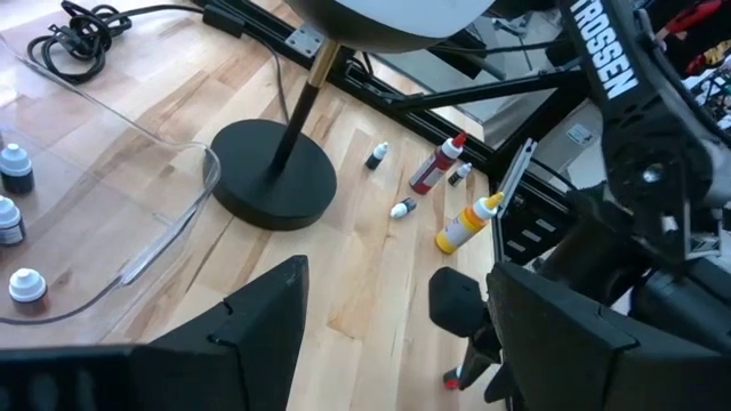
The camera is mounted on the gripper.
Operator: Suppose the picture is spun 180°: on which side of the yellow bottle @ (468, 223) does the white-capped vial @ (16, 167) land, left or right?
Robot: Right.
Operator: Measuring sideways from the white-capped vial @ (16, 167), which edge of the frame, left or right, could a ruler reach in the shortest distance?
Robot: Left.
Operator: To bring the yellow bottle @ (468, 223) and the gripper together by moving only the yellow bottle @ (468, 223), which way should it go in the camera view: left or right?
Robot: Left.
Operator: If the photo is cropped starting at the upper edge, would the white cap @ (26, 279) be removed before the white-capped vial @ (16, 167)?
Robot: No.
